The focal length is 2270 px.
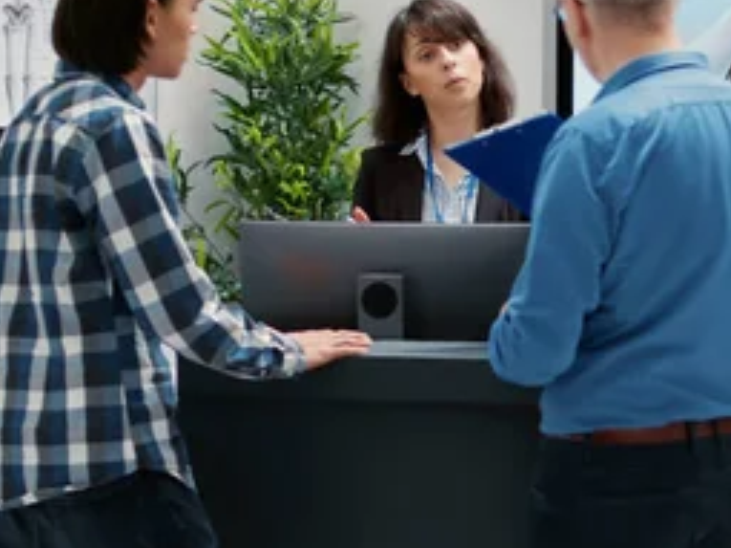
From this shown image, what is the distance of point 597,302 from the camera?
9.71 feet

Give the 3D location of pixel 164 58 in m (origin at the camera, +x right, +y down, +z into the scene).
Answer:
(-0.28, -0.30, 3.18)

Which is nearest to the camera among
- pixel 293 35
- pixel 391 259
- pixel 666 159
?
pixel 666 159

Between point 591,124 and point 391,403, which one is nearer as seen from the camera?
point 591,124

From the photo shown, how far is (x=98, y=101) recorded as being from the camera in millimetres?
3073

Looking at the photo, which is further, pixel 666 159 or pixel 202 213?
pixel 202 213

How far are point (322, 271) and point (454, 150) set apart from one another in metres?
0.36

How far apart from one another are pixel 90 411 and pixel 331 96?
3.12 m

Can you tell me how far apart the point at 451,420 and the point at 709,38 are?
11.7 ft

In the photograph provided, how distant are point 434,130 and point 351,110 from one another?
5.34ft

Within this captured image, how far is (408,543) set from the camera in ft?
11.5

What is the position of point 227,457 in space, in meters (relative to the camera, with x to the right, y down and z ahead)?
(-0.22, 0.29, 3.59)

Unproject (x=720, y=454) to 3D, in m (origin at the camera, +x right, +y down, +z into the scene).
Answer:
(0.48, 0.24, 3.02)

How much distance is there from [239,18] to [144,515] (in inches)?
120

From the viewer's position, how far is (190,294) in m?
3.04

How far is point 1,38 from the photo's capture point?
18.0 feet

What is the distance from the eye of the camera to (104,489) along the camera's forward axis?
122 inches

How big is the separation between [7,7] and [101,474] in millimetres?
2645

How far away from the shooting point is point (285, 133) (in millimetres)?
6008

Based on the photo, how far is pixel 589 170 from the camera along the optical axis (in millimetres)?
2912

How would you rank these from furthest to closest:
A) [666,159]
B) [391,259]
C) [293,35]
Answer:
[293,35], [391,259], [666,159]

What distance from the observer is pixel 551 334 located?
116 inches

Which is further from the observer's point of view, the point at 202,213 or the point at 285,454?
the point at 202,213
